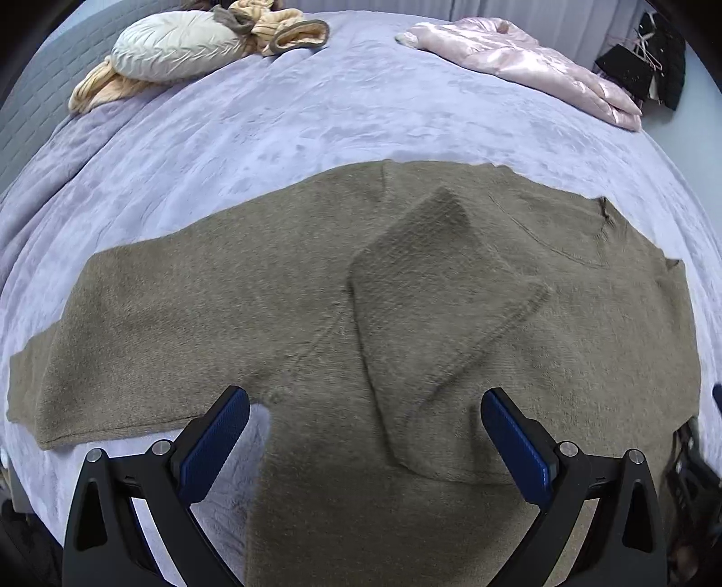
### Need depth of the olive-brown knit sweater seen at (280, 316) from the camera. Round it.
6 in.

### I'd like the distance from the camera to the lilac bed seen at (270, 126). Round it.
9 in.

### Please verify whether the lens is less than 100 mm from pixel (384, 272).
No.

